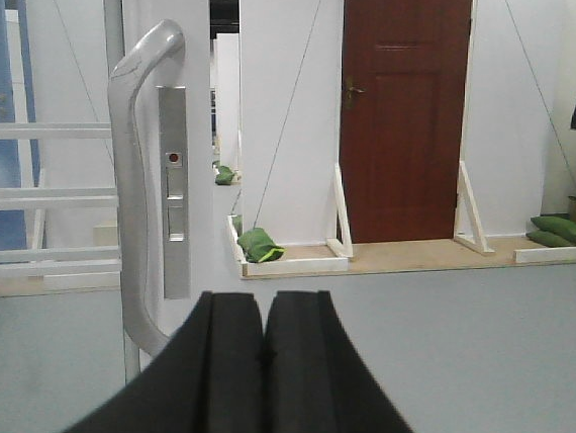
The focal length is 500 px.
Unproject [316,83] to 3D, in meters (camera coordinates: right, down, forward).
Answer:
(0.179, -0.823, 3.096)

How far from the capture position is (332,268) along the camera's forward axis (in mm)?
2923

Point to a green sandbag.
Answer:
(260, 245)

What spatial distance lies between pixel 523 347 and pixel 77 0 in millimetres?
2151

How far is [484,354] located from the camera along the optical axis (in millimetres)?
2066

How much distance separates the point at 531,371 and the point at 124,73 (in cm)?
197.9

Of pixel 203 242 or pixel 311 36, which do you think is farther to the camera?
pixel 311 36

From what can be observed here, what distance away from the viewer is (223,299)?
0.116 metres

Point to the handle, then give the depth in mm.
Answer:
(142, 180), 432 mm

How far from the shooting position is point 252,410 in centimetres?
8.3

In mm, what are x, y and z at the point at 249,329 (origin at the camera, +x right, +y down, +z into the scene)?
(-8, 23, 104)

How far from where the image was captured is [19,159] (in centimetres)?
48.9

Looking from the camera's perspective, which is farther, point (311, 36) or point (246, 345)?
point (311, 36)

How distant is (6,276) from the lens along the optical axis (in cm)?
50.1

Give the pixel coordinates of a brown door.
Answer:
(405,110)

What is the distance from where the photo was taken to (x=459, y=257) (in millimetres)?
3201

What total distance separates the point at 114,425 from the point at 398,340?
2.206 meters

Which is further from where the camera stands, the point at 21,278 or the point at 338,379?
the point at 21,278

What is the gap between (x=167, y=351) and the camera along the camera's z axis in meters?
0.097

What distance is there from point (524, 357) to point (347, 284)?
942 mm
